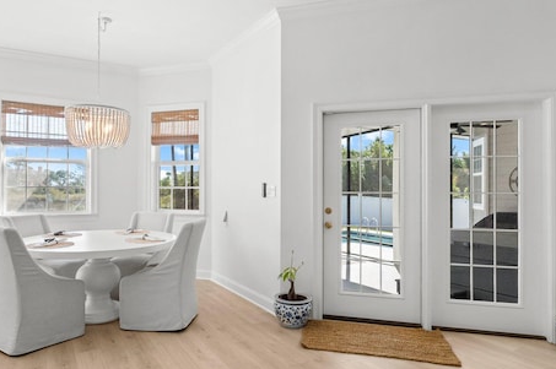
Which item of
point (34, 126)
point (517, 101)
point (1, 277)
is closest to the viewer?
point (1, 277)

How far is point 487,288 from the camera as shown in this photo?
128 inches

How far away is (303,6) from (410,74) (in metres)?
1.11

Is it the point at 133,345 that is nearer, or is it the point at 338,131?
the point at 133,345

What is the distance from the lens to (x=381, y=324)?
332 cm

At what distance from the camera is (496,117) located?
326cm

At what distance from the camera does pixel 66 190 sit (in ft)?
14.9

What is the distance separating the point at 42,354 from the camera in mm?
2445

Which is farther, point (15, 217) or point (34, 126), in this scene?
point (34, 126)

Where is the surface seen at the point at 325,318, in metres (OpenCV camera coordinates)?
(0.42, 1.21, 3.42)

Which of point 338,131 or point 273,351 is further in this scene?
point 338,131

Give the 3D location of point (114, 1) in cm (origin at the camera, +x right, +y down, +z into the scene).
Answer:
(-144, -160, 321)

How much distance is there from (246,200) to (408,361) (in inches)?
84.6

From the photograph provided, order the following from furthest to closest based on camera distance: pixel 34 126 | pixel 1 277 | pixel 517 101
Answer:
pixel 34 126 > pixel 517 101 > pixel 1 277

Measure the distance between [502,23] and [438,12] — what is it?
0.48 metres

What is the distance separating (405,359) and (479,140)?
186 centimetres

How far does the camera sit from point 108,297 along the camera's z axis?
3313 millimetres

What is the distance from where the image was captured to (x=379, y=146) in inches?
135

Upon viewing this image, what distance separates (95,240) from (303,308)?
1.88m

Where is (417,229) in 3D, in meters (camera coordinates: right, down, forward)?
(1.17, 0.39, 3.33)

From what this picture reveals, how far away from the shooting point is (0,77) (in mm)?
4137

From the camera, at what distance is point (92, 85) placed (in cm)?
471

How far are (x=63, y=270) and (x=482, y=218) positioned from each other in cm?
364
